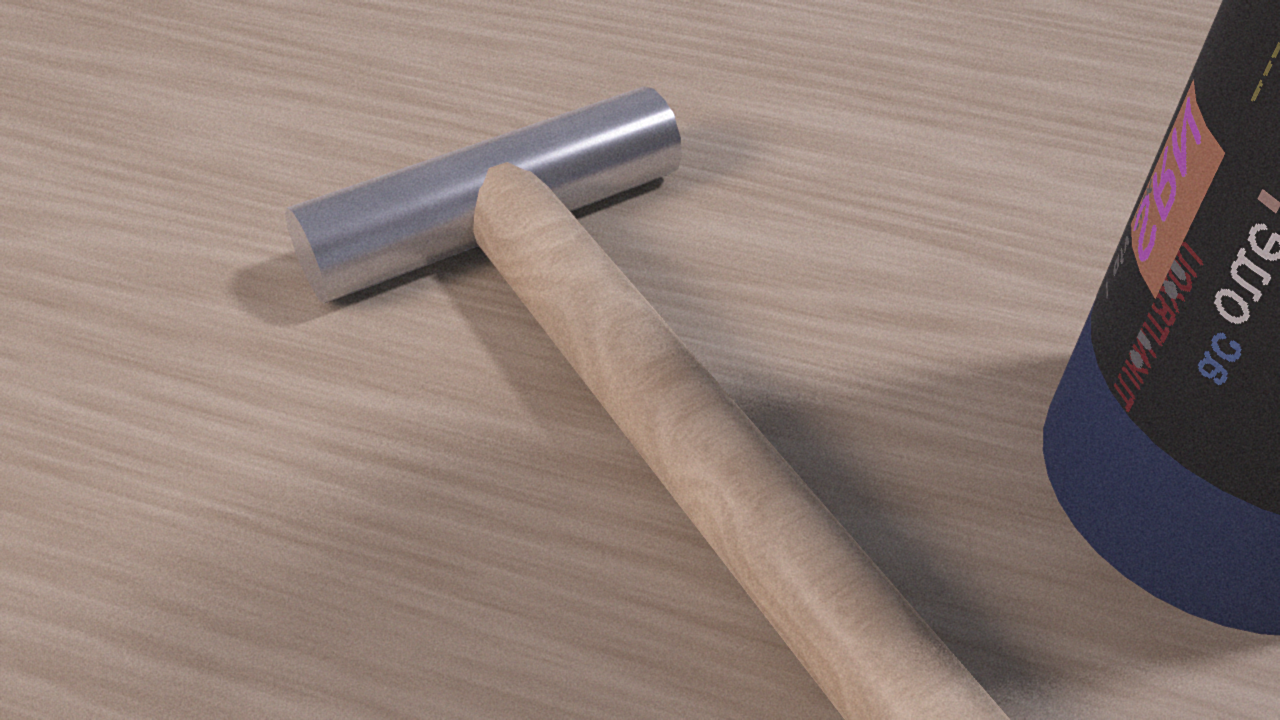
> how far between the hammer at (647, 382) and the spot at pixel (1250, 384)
They're about 4.9 inches apart.
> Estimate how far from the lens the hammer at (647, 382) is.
Somewhere near 11.0 inches.
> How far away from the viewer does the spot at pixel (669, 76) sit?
Close to 15.8 inches.
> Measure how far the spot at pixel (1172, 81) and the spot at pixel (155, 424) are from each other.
They're about 13.3 inches apart.
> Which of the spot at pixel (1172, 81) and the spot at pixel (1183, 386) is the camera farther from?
My answer is the spot at pixel (1172, 81).
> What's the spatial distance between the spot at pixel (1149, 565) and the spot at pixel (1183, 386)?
roughly 2.0 inches
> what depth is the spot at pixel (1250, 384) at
Its depth is about 8.8 inches.
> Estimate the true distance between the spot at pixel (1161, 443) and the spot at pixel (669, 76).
My estimate is 8.4 inches.
